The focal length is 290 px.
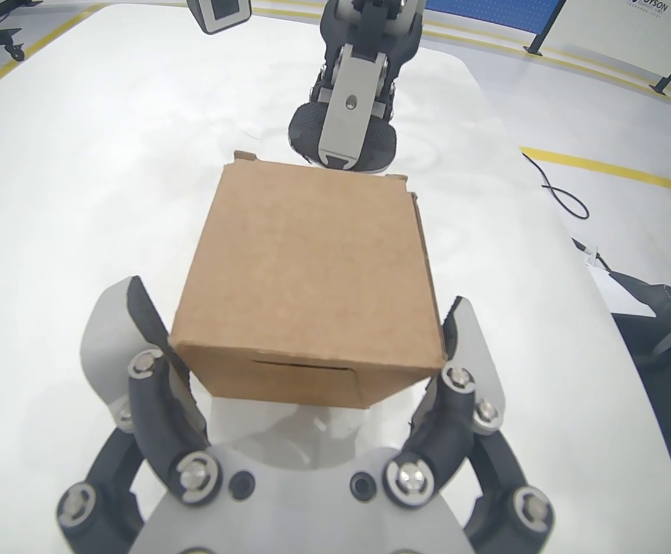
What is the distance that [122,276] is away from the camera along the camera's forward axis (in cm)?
16.1

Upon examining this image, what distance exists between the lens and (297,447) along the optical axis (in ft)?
0.43

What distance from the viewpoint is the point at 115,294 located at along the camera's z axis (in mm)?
83

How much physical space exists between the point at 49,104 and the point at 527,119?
2.28 metres

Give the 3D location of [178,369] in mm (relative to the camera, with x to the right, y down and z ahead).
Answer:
(-50, 30, 85)

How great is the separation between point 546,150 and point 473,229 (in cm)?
185.4

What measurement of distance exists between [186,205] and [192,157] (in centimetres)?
5.8

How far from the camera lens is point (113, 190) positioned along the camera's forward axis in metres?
0.20

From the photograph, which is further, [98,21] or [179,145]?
[98,21]

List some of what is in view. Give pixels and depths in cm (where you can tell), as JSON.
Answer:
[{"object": "white panel", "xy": [625, 27]}, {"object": "table", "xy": [60, 215], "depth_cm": 17.5}]

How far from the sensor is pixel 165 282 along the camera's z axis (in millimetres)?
165

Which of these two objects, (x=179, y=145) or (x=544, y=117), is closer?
(x=179, y=145)

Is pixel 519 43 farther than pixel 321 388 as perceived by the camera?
Yes

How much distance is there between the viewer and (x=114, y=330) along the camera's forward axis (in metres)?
0.07

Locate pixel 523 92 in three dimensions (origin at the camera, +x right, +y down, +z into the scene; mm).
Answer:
(1304, -1274, 2031)

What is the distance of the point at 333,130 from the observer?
5.23 inches

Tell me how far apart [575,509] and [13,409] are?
28.9 centimetres

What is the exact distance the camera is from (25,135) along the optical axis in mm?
209
